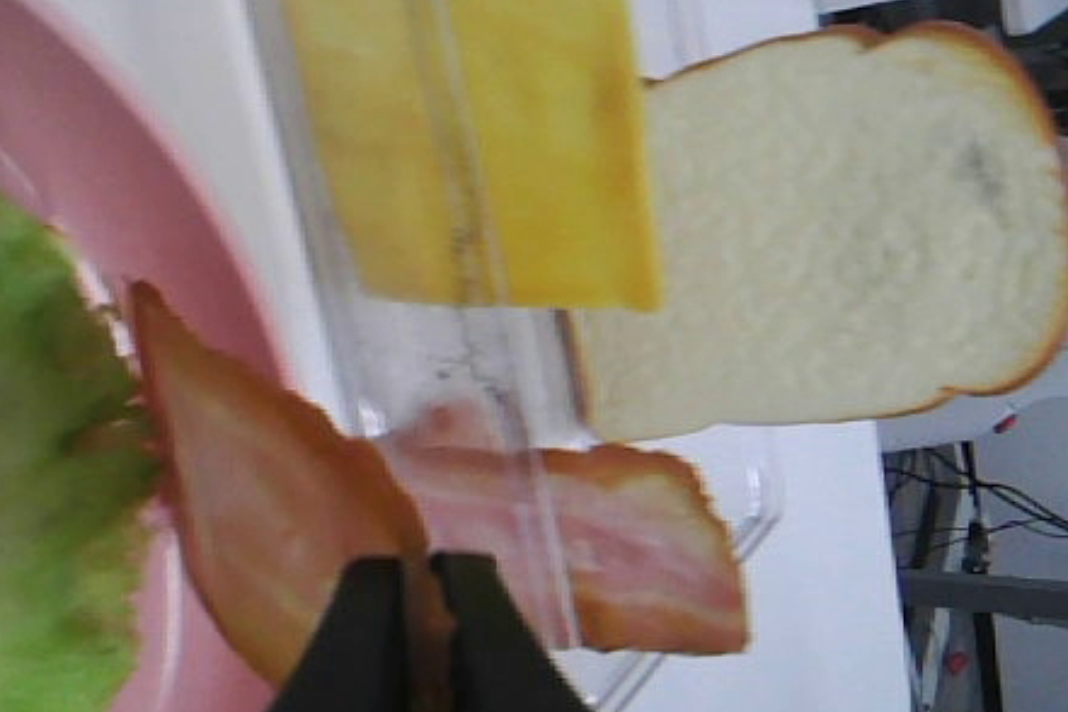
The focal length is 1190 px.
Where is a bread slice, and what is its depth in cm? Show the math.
Location: (865, 221)
Endpoints: (800, 38), (836, 419)
Size in the image = sqrt((836 - 800)**2 + (419 - 38)**2) = 383 px
True size ~ 10.1 cm
Depth = focal length * true size / size in the image = 1190 * 10.1 / 383 = 31.4 cm
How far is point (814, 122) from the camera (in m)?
0.304
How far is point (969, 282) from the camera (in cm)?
29.9
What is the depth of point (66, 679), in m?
0.178
